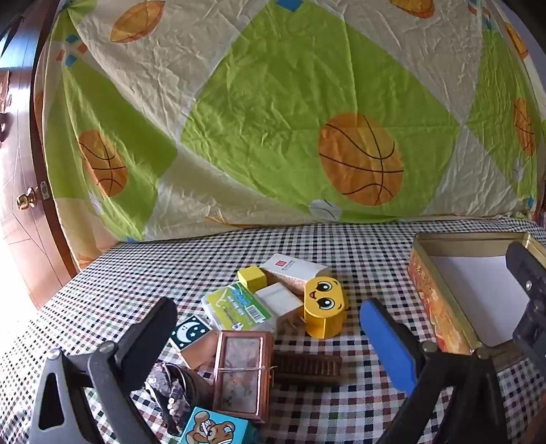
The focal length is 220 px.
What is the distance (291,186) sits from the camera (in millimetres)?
371

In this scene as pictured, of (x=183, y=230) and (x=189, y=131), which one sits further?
(x=183, y=230)

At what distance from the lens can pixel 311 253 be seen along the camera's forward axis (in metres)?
0.339

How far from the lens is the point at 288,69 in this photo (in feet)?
0.951

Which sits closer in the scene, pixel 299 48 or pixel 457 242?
pixel 457 242

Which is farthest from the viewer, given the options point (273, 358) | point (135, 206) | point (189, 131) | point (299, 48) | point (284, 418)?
point (135, 206)

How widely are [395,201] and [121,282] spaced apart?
1.637 ft

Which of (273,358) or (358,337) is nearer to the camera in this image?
(273,358)

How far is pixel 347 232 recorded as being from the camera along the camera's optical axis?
387 mm

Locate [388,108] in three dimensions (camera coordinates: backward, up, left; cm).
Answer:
(-29.9, 19.3, -19.2)

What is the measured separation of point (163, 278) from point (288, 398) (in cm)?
26.1

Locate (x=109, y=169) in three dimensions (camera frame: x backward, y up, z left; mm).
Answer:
(-366, 118, 342)

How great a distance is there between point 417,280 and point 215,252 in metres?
0.316

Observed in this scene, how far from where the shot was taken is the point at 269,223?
0.431 meters

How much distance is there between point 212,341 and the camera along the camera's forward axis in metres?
0.169

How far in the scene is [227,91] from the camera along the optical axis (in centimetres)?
30.9

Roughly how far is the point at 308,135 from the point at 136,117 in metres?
0.331

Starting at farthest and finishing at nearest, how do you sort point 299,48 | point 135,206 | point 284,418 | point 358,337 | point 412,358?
point 135,206, point 299,48, point 358,337, point 284,418, point 412,358

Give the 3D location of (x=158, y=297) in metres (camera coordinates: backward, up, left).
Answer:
(-0.266, -0.102, 0.159)

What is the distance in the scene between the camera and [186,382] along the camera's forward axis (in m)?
0.114

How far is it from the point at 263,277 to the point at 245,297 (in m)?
0.036

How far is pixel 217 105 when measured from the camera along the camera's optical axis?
31.6cm

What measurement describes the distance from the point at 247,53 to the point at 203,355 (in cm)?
41.1
